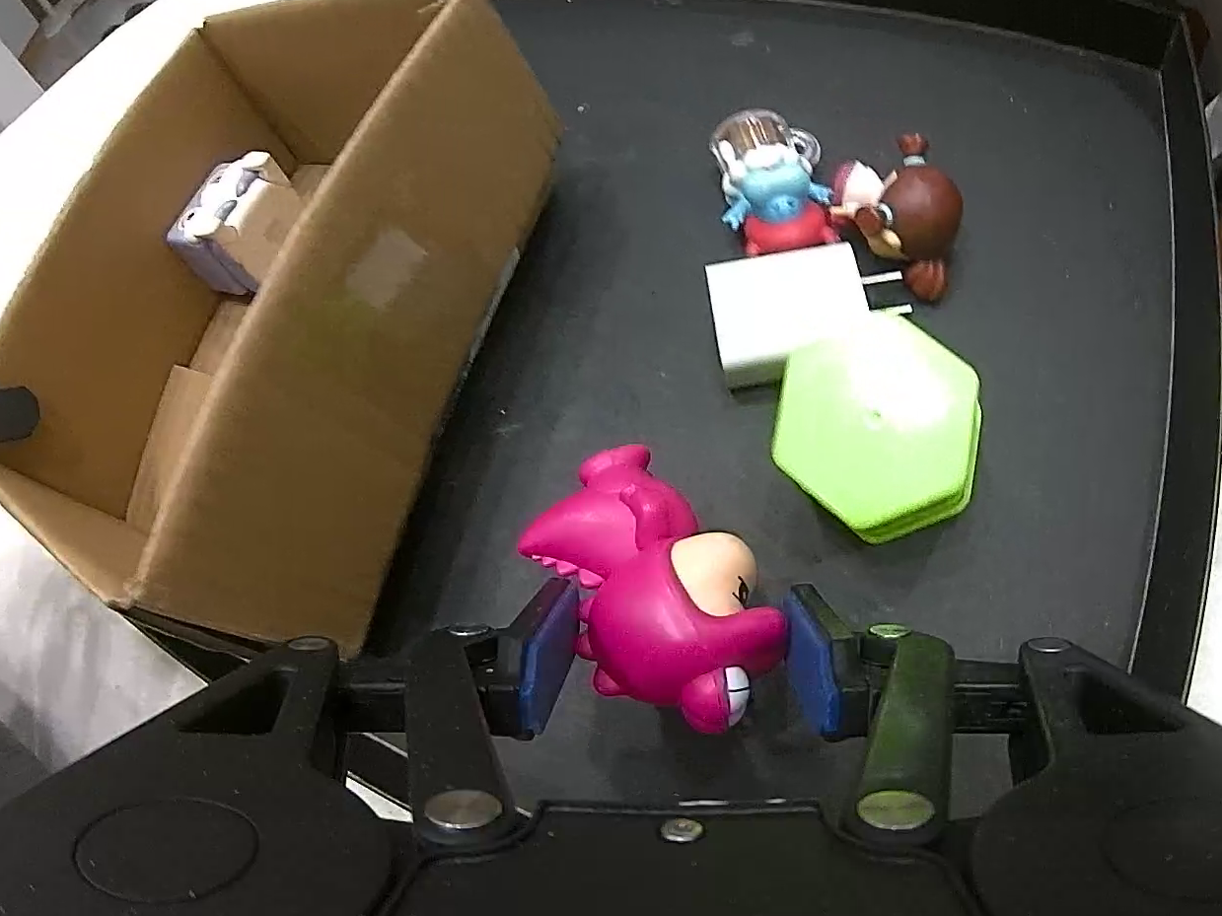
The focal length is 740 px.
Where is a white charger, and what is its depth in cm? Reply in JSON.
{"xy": [779, 314], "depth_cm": 21.8}
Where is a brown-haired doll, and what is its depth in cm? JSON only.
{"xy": [907, 220], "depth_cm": 21.7}
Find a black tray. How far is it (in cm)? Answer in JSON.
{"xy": [1184, 284], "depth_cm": 21.2}
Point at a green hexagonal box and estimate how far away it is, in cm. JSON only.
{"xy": [878, 422], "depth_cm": 16.9}
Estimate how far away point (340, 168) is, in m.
0.159
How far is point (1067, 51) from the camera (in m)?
0.264
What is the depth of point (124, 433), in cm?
23.8
